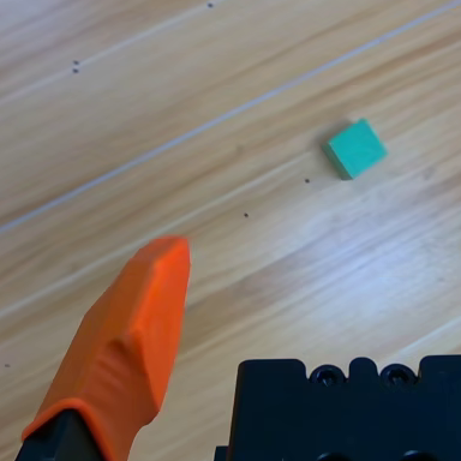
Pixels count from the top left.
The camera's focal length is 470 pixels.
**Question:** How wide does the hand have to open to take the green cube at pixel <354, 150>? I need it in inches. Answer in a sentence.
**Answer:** The width of the green cube at pixel <354, 150> is 1.8 in.

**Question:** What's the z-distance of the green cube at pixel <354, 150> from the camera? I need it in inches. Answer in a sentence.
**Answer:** The green cube at pixel <354, 150> appears at a camera distance of 16.5 in.

